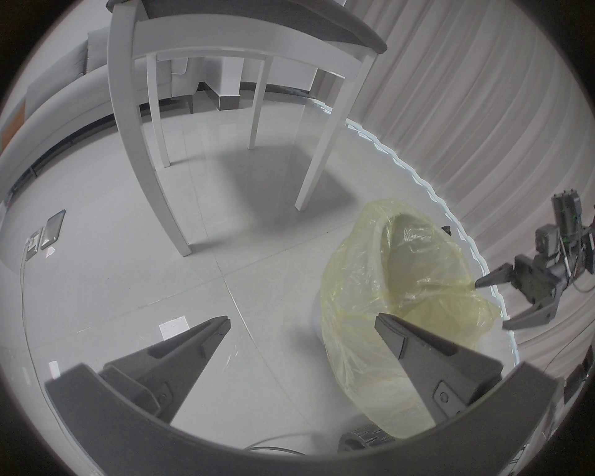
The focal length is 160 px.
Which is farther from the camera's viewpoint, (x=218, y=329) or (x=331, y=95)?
(x=331, y=95)

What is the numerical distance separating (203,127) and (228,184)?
1.612 feet

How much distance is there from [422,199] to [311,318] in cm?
107.3

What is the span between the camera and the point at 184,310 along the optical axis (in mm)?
259

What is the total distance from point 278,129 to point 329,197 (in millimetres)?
565

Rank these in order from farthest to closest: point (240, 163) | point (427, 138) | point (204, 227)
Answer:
point (427, 138)
point (240, 163)
point (204, 227)

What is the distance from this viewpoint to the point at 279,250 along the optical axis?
0.392 meters

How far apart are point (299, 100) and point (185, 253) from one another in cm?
195.6

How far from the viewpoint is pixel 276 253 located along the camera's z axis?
1.267 ft

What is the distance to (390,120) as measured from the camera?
41.83 inches

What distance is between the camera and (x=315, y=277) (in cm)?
38.1

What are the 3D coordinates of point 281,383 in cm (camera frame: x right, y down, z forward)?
(-3.0, 27.3, 23.8)

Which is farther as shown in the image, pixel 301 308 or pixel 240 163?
pixel 240 163

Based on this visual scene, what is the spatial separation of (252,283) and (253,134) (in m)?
0.552

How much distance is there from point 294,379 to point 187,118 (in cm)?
119.8

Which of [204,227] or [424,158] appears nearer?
[204,227]

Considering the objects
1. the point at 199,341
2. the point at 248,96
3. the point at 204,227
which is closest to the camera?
the point at 199,341

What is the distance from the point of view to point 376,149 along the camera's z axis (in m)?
1.144

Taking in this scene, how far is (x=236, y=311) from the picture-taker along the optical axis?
11.48 inches

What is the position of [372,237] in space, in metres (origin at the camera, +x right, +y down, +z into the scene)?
(0.078, -0.001, 0.158)

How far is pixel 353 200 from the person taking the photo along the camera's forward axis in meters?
0.600

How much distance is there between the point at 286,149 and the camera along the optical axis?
67.5 centimetres

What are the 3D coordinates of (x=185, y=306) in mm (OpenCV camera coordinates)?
(-222, 134, 264)
